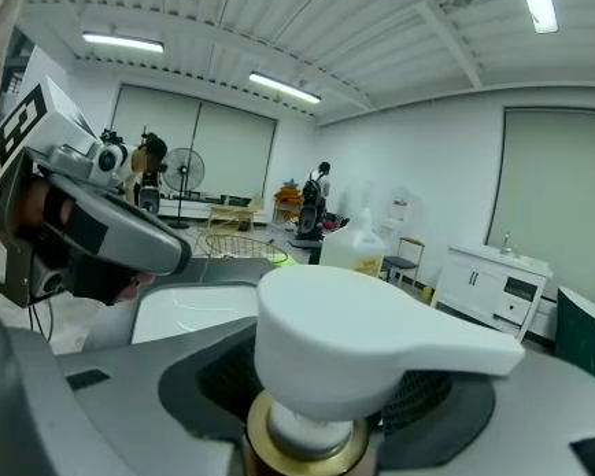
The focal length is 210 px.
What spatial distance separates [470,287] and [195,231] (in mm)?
3993

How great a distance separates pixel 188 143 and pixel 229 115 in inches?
42.01

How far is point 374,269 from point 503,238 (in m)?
2.574

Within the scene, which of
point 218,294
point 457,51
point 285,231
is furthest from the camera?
point 285,231

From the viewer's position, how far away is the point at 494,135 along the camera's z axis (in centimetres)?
165.4

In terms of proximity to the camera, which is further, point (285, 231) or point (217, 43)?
point (285, 231)

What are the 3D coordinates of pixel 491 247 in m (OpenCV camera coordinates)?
(2.223, 0.163, 1.798)

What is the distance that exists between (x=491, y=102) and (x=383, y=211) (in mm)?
2250

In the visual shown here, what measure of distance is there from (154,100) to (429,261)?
567.8 cm

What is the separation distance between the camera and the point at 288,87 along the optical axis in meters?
2.623

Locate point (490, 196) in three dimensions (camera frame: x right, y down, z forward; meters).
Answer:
(2.238, -0.443, 1.782)

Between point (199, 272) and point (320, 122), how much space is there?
4.899 meters

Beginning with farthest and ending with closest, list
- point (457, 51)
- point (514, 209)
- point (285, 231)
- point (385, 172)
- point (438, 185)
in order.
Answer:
point (285, 231) > point (385, 172) > point (438, 185) > point (514, 209) > point (457, 51)

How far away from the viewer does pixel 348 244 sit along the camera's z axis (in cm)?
30.4

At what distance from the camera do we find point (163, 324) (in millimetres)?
372

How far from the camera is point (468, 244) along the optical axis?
6.646 feet

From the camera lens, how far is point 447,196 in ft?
7.359

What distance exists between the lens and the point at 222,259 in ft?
2.270

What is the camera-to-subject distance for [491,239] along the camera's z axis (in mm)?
1805

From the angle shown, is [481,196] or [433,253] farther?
[433,253]

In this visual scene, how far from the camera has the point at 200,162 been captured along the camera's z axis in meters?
4.009

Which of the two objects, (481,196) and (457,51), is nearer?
(457,51)

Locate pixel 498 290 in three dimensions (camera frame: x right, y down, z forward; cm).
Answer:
(177.5, 52.2, 134.7)
